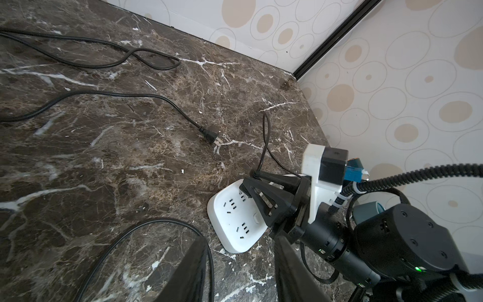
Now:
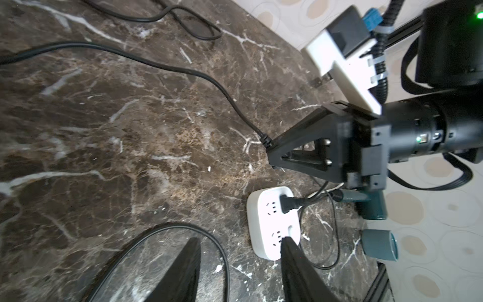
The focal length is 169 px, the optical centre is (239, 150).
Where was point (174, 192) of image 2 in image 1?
[152, 194]
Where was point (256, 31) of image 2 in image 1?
[215, 54]
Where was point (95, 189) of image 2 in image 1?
[83, 198]
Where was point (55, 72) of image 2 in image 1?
[44, 117]
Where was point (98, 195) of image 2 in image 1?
[87, 203]
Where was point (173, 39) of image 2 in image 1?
[138, 74]
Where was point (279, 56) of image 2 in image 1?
[240, 69]
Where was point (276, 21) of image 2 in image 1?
[233, 41]
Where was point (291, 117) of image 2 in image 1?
[260, 118]
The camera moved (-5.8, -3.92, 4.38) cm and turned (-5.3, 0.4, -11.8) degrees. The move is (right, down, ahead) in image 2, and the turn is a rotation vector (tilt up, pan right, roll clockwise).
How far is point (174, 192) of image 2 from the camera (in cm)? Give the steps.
In image 1: (152, 194)
Lens distortion: small
Corrected for the turn = (152, 194) rotated by (5.3, -0.4, 11.8) degrees = (146, 159)
Shift in y = 159 - 192 = -33 px
Pixels from centre = 159 - 150 = 9 px
Depth = (focal length · move down - pixels from centre · move ahead) / shift = (169 · (-3.92) - 9 · 4.38) / (-33) = (-662.48 - 39.42) / (-33) = -701.9 / (-33) = 21.3 cm
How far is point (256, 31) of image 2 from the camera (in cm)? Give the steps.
In image 1: (215, 54)
Lens distortion: small, but non-square pixels can throw off triangulation
Depth ≈ 42.3 cm
